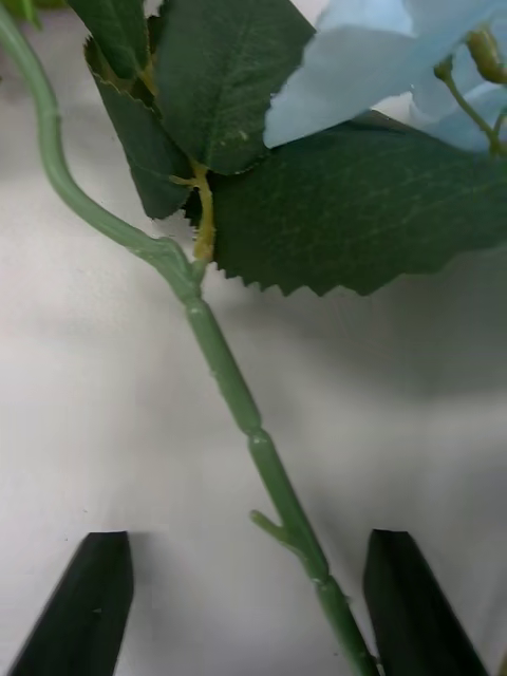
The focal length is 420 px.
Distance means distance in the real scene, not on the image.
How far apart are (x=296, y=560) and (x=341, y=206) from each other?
8.9 centimetres

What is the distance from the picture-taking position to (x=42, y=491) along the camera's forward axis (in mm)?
109

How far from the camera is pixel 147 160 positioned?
92 mm

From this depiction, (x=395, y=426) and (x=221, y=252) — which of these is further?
(x=395, y=426)

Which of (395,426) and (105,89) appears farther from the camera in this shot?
(395,426)

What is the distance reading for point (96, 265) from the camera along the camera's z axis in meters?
0.115

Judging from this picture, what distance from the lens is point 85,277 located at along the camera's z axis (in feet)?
0.377

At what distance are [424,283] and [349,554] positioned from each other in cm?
7.5

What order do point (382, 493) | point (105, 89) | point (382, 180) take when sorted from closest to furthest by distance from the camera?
point (382, 180), point (105, 89), point (382, 493)

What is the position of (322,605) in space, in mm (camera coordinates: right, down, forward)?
(18, 69, 105)

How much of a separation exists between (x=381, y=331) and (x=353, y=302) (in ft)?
0.036

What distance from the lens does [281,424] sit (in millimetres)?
111

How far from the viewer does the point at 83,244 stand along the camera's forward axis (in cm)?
11.6

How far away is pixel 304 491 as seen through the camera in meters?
0.109

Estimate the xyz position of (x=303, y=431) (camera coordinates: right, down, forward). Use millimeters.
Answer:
(14, 25, 111)

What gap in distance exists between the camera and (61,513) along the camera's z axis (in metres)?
0.109

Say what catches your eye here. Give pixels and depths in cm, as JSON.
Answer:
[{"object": "green stem", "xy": [226, 370], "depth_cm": 11.1}]
